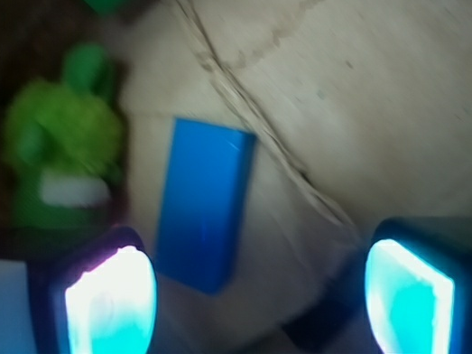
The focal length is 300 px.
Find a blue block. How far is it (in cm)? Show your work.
Location: (211, 155)
Endpoints: (188, 285), (216, 125)
Apparent size = √((216 − 188)² + (285 − 125)²) = 162 px
Actual size ≈ 6.5 cm
Depth = focal length × actual size ÷ apparent size = 300 × 6.5 ÷ 162 = 12.0 cm
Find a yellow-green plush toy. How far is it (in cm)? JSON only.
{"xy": [62, 128], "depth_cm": 10.8}
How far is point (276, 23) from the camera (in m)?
0.128
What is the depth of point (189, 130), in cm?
11.7
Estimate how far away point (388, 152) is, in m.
0.118
